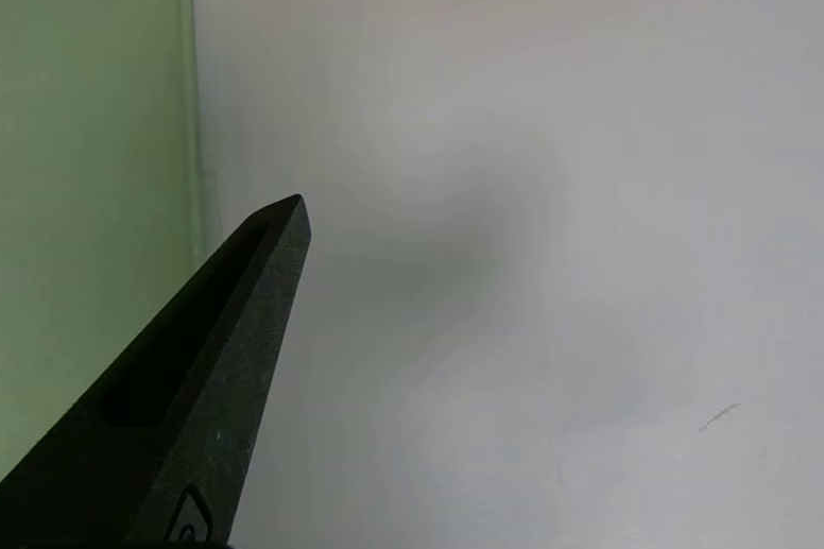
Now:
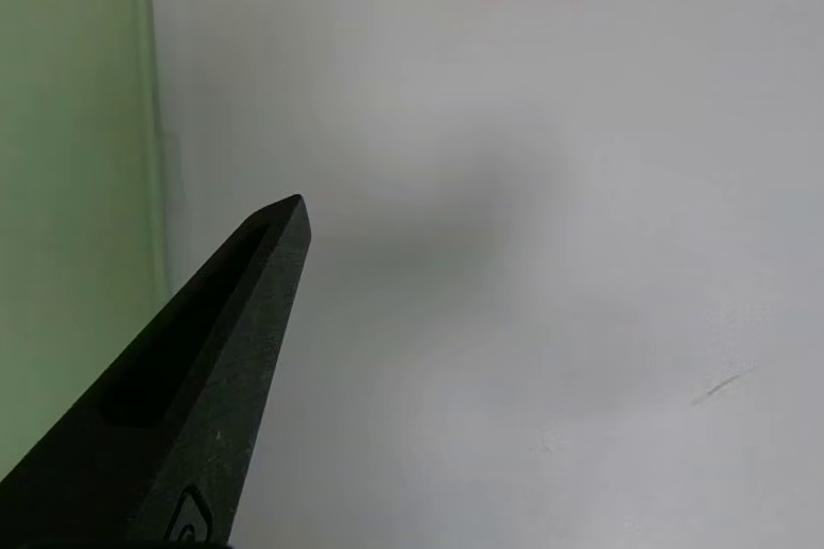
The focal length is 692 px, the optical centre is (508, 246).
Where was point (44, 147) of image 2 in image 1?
[96, 186]
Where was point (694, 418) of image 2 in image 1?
[702, 441]
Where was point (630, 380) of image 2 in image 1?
[639, 404]
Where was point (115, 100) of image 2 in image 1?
[161, 143]
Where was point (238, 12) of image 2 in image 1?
[274, 61]
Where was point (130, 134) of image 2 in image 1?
[174, 174]
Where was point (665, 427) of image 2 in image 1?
[674, 449]
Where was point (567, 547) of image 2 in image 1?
out of view
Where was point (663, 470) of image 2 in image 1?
[672, 492]
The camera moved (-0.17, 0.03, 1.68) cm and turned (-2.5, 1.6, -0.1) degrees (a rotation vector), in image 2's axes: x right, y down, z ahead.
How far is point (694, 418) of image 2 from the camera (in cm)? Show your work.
In image 1: (702, 441)
Lens distortion: small
Corrected for the turn = (702, 441) rotated by (2.5, -1.6, 0.1) degrees = (679, 408)
Disparity in x = 679 - 694 = -15 px
Pixels from centre = 679 - 508 = 171 px
Depth = (focal length · move right - pixels from centre · move ahead) / disparity = (692 · (-0.17) - 171 · 1.68) / (-15) = (-117.64 - 287.28) / (-15) = -404.92 / (-15) = 27.0 cm
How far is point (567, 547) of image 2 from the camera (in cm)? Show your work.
In image 1: out of view, so can't triangulate
Depth by eye ≈ 25.6 cm
